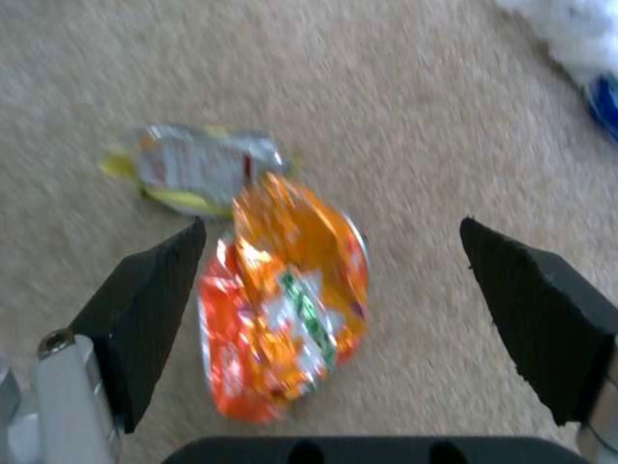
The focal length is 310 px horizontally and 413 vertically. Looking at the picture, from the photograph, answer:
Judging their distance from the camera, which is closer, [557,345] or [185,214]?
[557,345]

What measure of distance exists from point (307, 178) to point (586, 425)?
15.6cm

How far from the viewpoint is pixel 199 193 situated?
0.628 ft

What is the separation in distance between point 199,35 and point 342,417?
0.22m

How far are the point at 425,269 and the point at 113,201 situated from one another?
19.3cm

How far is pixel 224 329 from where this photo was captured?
14.3 cm

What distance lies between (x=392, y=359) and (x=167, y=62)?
214 millimetres

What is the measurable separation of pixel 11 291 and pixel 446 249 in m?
0.25

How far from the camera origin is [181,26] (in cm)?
23.3

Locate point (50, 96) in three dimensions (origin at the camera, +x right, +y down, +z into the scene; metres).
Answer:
(-0.176, -0.070, 0.210)

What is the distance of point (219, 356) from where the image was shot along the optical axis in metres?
0.14

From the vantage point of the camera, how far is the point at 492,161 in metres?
0.21

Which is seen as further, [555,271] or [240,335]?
[240,335]

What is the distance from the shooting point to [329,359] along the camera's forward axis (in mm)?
153

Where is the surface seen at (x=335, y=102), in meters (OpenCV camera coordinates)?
(0.018, -0.069, 0.219)

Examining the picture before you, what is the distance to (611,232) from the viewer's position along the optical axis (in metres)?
0.20

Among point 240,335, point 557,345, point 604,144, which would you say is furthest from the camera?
point 604,144

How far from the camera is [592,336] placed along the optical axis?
70 mm

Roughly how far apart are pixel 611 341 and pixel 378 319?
0.12 metres

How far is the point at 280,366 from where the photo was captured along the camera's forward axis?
0.14m

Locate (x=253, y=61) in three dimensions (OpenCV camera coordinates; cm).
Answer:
(-4.1, -9.4, 22.6)

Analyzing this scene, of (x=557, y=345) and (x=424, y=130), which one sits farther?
(x=424, y=130)

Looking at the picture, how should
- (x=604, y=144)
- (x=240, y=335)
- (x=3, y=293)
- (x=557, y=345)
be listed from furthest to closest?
1. (x=604, y=144)
2. (x=3, y=293)
3. (x=240, y=335)
4. (x=557, y=345)
